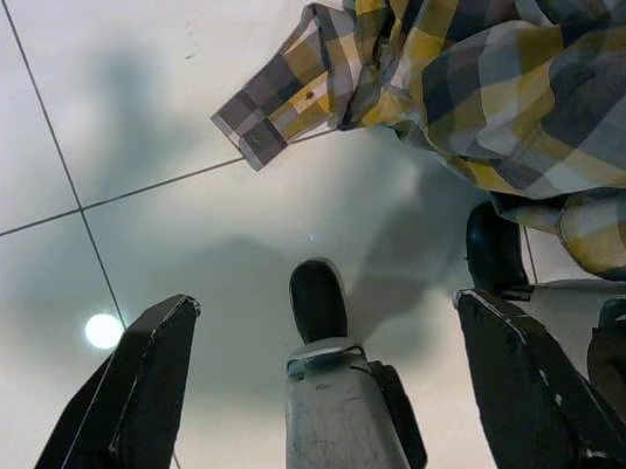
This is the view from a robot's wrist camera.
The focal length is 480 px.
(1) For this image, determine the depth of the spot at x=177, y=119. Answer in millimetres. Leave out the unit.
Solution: 612
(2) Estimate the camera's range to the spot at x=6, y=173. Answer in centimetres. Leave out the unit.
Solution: 61.5
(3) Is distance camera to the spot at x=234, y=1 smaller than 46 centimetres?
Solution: nope
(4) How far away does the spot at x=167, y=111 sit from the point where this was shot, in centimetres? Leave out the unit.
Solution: 61.1
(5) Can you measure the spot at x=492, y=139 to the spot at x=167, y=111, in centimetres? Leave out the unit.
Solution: 41.1
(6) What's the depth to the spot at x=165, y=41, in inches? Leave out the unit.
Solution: 23.6
